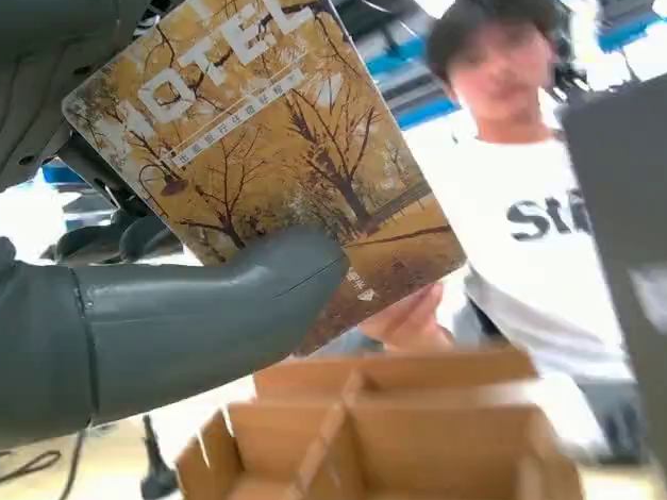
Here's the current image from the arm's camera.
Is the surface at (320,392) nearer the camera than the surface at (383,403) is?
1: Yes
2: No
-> 2
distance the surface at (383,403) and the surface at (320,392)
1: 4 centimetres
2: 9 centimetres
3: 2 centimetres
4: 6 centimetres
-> 4
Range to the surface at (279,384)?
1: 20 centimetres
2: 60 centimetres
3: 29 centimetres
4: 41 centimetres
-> 3
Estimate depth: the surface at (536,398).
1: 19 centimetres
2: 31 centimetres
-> 1
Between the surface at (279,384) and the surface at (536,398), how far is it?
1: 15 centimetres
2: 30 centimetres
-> 1
